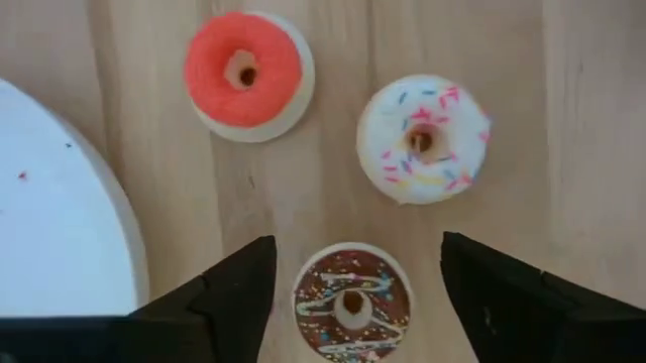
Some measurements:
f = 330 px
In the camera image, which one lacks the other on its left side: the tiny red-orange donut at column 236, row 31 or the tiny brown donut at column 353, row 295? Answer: the tiny red-orange donut
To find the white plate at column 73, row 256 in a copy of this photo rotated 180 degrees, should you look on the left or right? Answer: right
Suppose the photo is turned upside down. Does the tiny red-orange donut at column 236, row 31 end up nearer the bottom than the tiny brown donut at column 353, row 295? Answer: yes
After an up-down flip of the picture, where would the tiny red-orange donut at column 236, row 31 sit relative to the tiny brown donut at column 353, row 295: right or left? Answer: left
